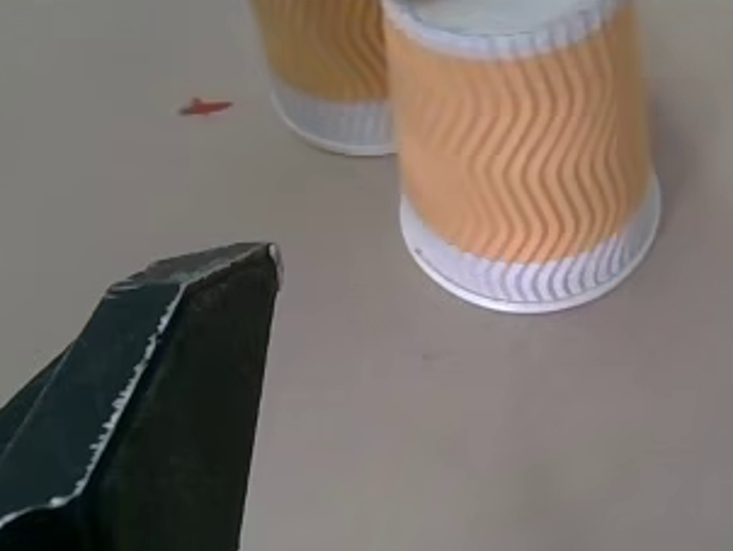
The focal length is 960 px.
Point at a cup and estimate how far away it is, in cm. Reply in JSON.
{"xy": [513, 49], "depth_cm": 19.9}
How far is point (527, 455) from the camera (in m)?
0.23
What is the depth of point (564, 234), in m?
0.24
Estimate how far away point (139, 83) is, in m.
0.32
